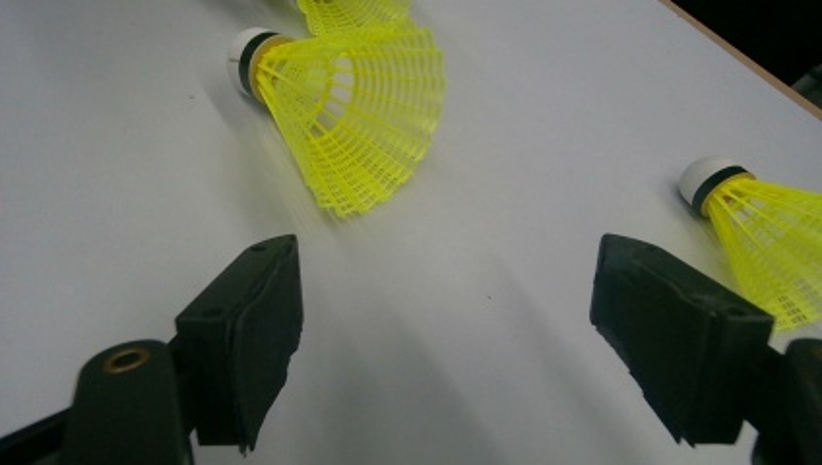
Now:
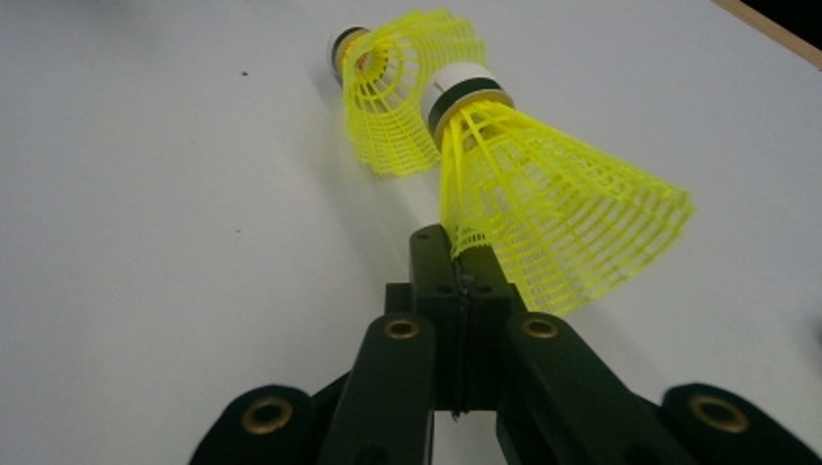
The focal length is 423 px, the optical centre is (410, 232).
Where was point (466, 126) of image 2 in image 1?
moved
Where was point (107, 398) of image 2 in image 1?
[79, 222]
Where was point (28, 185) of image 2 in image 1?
out of view
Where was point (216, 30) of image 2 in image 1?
out of view
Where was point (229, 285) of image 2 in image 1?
[187, 140]
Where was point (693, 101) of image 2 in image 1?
[583, 29]
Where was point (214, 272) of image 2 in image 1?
[170, 129]
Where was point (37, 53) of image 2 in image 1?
out of view
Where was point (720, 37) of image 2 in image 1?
out of view
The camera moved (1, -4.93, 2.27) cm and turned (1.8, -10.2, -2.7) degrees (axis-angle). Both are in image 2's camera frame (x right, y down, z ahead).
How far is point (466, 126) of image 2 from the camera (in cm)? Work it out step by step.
Same point in image 1: it moved, so can't triangulate
Estimated depth ≈ 10.2 cm
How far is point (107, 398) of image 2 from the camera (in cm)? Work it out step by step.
Same point in image 1: (79, 222)
Lens distortion: small
Without the rotation = (79, 222) rotated by (-1.8, 10.2, 2.7) degrees = (187, 223)
Parallax in y = 223 - 398 = -175 px
Pixels from centre = 223 - 232 = -9 px
Depth = (focal length * move down - pixels from centre * move ahead) / parallax = (423 * (-4.93) - (-9) * 2.27) / (-175) = (-2085.39 - (-20.43)) / (-175) = -2064.96 / (-175) = 11.8 cm
